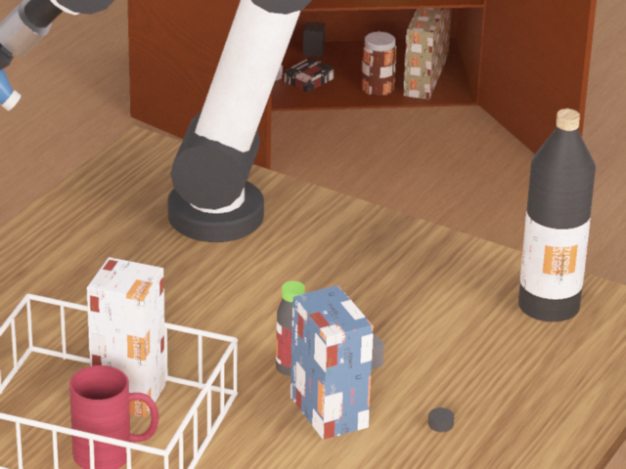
> distance camera the point at <431, 384>
(a) 5.1 ft
(b) 9.5 ft
b
> Which one is more distant from the lens: the mug at pixel <105, 415> or the point at <589, 271>?
(a) the point at <589, 271>
(b) the mug at pixel <105, 415>
a
> Work out how far the box at pixel <331, 362> is from the camera's viewpoint.
(a) 2.5 ft
(b) 4.7 ft
(c) 1.3 ft
(d) 9.0 ft
d
> From where this photo was taken, how far away is the bottle at pixel <557, 224>?
(a) 3.4 ft
(b) 5.7 ft
(c) 9.6 ft
c
> Depth to the point at <369, 100>, please.
(a) 30.2 ft
(b) 15.7 ft
b
> What's the camera's distance to the point at <208, 342>?
(a) 9.7 ft
(b) 16.3 ft
(c) 27.1 ft
(d) 45.2 ft
a
> Estimate the camera's range to the point at <136, 396>.
(a) 2.0 ft
(b) 8.9 ft
(c) 0.9 ft
(d) 4.2 ft
b
